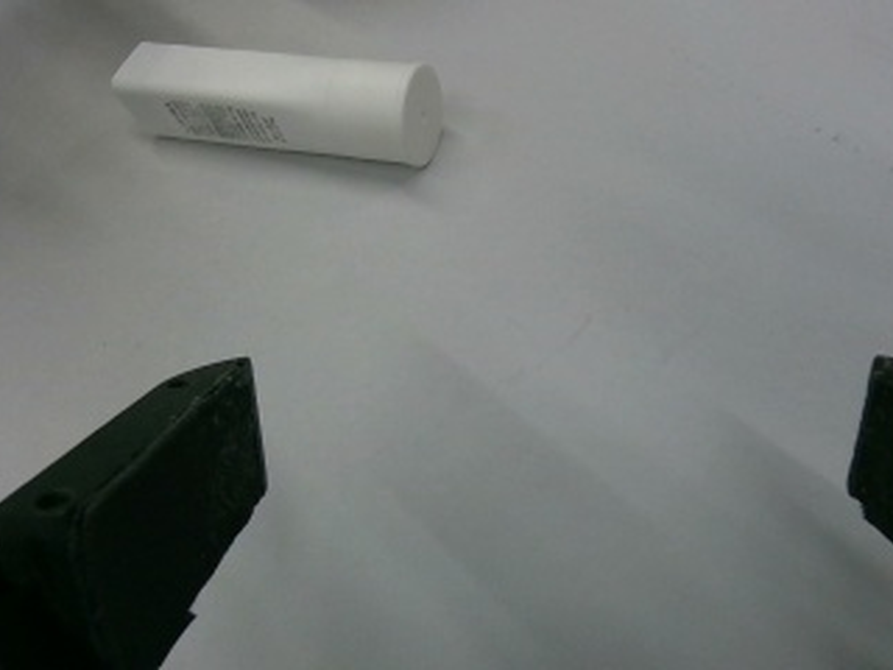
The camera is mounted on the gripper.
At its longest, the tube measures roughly 92 millimetres.
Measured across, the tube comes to 24 millimetres.
